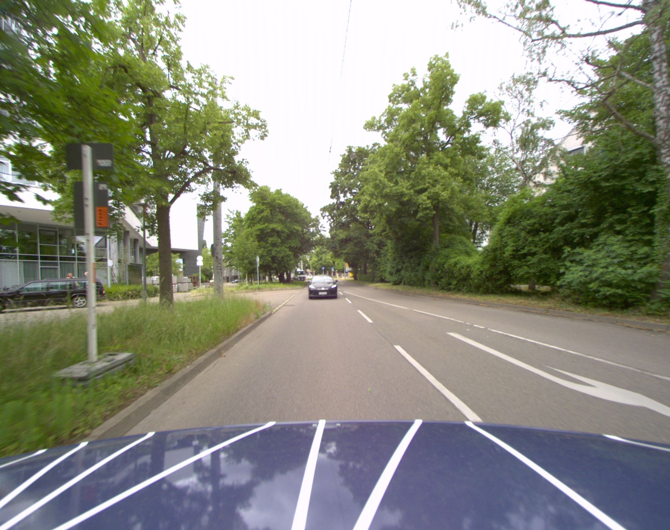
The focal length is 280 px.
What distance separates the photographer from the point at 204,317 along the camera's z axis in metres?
6.77

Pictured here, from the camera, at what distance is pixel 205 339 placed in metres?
5.25

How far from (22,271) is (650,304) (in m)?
36.6

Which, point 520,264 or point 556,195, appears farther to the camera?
point 520,264

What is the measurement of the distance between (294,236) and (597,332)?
2868 cm

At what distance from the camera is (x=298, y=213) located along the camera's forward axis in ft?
112

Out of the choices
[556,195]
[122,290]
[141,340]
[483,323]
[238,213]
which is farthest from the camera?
[238,213]

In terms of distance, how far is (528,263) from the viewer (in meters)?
11.3

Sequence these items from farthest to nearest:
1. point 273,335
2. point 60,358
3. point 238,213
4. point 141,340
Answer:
point 238,213 > point 273,335 > point 141,340 > point 60,358

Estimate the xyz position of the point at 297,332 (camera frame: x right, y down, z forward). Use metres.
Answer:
(-1.13, 1.97, 8.24)

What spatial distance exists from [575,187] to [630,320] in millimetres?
3997

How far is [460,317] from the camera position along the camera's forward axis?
1031 cm

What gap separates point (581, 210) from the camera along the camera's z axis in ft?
31.6

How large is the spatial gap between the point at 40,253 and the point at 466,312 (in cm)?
3245

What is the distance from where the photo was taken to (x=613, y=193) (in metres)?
8.34

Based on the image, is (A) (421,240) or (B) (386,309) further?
(A) (421,240)

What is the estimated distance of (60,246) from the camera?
25.8 meters

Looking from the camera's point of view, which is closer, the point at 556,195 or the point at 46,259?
the point at 556,195

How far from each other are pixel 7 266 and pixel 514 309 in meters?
34.4

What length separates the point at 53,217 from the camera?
6496 millimetres

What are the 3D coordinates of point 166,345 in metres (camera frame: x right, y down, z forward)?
(-3.17, 1.51, 5.16)

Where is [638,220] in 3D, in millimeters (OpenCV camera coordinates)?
(8181, -1178, 8145)

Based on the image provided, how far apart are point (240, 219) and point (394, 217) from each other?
73.2 feet
